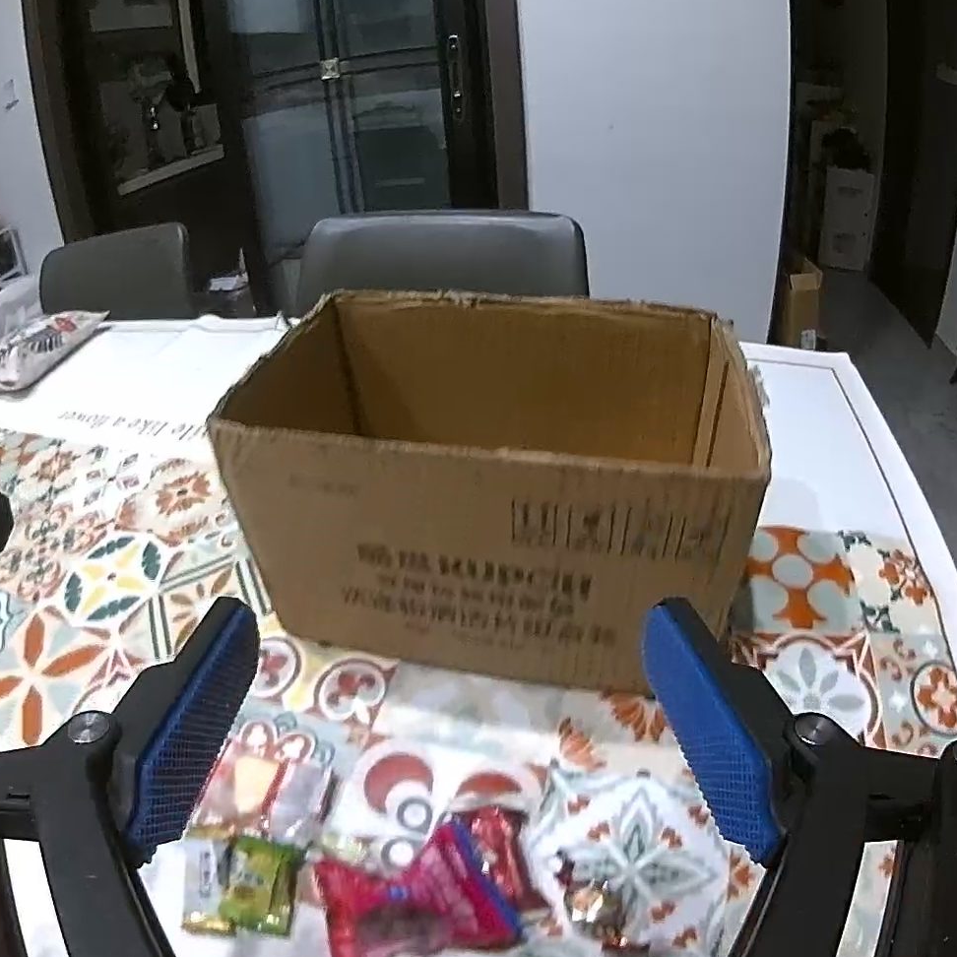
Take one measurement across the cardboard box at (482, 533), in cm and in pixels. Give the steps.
Real size: about 20.2 cm
Edge pixels: (472, 671), (500, 298)
Size in the image = sqrt((500 - 472)^2 + (671 - 298)^2) = 374 px
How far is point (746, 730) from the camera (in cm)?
7.4
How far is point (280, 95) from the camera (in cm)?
140.3
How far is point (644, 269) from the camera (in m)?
1.327
